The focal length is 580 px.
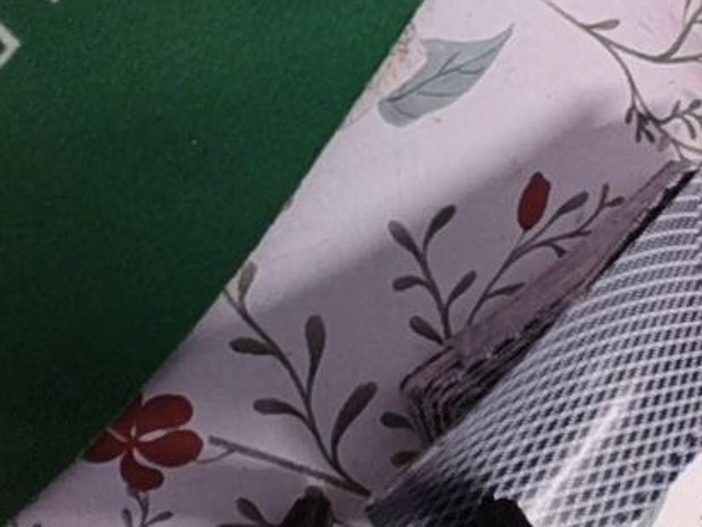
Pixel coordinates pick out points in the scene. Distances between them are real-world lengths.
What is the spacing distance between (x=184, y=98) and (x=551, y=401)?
74 millimetres

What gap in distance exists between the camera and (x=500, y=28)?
9.7 centimetres

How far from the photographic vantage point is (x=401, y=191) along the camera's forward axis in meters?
0.095

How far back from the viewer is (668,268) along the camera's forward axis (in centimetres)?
9.7

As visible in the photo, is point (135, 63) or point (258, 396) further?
point (258, 396)

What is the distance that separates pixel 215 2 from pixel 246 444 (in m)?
0.068

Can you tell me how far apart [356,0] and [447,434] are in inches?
2.67

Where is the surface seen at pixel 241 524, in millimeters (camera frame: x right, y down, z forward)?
(-20, 46, 94)

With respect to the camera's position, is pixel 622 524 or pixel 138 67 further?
pixel 622 524

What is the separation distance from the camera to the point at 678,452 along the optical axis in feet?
0.347

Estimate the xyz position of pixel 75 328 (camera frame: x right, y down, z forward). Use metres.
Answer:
(-0.038, 0.009, 0.074)

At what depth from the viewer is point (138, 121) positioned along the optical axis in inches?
2.84

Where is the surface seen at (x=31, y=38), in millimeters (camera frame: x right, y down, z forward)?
(-42, -28, 63)

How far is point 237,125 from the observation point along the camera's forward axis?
7.8 centimetres

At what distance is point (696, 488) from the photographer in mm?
173

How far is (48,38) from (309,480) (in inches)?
3.19

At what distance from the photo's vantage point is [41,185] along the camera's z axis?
2.68 inches

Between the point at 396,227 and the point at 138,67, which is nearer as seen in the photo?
the point at 138,67

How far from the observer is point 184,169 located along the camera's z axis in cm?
7.6

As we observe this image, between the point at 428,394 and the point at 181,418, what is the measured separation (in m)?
0.039
